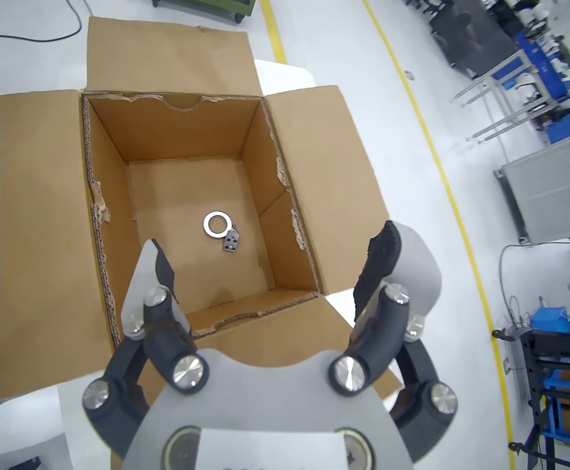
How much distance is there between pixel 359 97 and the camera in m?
1.675

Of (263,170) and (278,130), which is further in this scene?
(263,170)

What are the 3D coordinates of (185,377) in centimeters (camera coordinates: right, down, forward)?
(-2.4, 4.0, 5.4)

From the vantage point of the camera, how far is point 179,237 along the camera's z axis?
380 millimetres

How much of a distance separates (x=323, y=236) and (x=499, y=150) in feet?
12.312

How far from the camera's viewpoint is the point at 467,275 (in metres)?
1.606

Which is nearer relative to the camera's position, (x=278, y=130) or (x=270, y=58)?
(x=278, y=130)

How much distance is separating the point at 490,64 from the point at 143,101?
4.388 metres

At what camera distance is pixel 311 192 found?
11.70 inches

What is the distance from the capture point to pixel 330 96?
33.1cm

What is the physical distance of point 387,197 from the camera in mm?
1485

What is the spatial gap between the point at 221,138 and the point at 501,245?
2.818 metres

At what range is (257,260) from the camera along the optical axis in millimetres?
416

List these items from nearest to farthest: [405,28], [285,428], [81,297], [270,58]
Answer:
1. [285,428]
2. [81,297]
3. [270,58]
4. [405,28]

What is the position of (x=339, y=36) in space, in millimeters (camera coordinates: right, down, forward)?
(584, -1713, 1821)

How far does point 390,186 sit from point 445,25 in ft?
10.097

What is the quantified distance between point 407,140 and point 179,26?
2.002m

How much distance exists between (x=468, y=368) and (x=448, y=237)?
96.9cm

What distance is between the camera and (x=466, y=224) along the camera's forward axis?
177.5cm

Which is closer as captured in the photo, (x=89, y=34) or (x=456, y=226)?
(x=89, y=34)

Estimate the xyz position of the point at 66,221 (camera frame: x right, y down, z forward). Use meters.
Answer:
(-0.208, -0.003, 0.202)

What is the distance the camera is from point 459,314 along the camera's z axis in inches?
57.38

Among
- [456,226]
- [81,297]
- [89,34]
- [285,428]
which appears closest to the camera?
[285,428]
